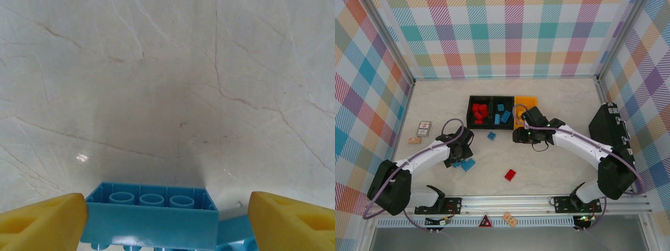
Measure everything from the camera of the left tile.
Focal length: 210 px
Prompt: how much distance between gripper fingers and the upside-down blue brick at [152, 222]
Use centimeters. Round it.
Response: About 1 cm

